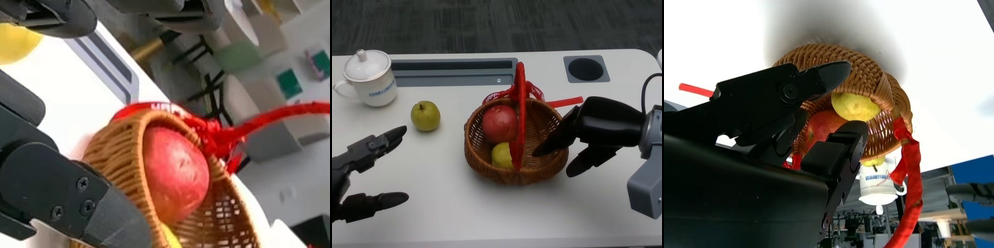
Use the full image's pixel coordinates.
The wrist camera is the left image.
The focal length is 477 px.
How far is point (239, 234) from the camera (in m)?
0.415
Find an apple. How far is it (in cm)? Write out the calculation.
Pixel: (174, 170)
Opposite edges: (165, 127), (187, 216)
Size in the image = √((187 - 165)² + (216 - 127)²) = 92 px
Physical size ≈ 6.8 cm
Depth = focal length × physical size / size in the image = 477 × 6.8 / 92 = 35.3 cm
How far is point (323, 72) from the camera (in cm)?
356.6
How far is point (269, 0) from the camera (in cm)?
426.2
